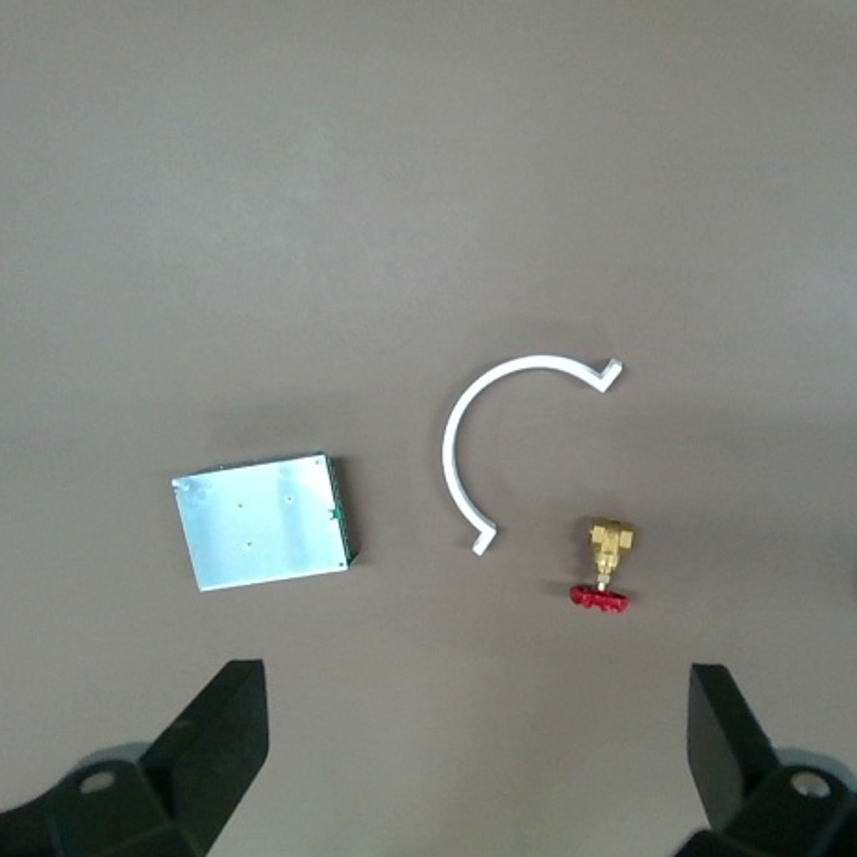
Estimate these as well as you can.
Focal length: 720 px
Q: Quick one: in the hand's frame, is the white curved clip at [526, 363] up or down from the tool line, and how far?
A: Up: 80 mm
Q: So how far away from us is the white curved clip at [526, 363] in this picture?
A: Roughly 597 mm
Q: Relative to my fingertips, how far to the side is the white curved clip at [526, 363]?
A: Right: 13 mm
